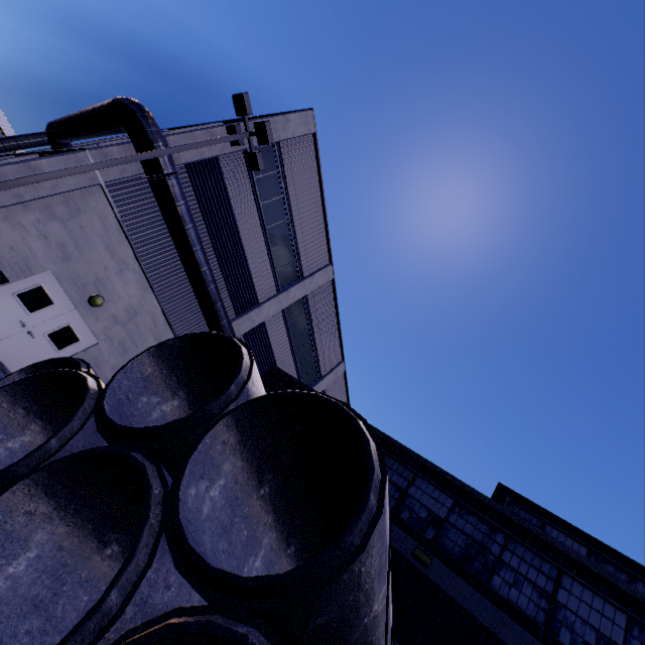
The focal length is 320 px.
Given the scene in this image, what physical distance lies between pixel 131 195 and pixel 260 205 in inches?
217

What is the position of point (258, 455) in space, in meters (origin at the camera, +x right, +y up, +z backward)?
(-0.83, -1.72, -4.18)

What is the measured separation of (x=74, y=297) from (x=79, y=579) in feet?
32.1

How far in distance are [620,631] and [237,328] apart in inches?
609

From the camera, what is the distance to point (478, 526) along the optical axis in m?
8.85

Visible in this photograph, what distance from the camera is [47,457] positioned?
11.8 feet

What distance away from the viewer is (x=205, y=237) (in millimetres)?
13695

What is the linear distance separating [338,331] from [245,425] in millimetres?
19221

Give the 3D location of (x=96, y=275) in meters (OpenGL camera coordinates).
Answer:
(-7.90, 1.64, -11.27)

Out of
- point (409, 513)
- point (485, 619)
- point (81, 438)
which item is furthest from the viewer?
point (409, 513)

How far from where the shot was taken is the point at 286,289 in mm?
17844

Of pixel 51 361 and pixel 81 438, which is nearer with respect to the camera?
pixel 81 438

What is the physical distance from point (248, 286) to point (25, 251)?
8.27 m

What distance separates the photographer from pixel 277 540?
5.25m

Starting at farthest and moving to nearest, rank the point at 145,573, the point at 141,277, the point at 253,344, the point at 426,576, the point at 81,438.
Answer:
the point at 253,344, the point at 141,277, the point at 426,576, the point at 81,438, the point at 145,573

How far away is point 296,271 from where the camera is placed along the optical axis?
18.4 m

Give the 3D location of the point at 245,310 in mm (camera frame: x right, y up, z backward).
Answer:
(-3933, 591, -16453)

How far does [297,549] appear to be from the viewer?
5.83 m

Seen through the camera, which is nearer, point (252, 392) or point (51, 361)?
point (252, 392)

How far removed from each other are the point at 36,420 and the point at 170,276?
9.02m

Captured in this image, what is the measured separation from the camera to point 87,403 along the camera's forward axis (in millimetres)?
4121

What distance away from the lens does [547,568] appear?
7.92 m

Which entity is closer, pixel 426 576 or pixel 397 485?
pixel 426 576
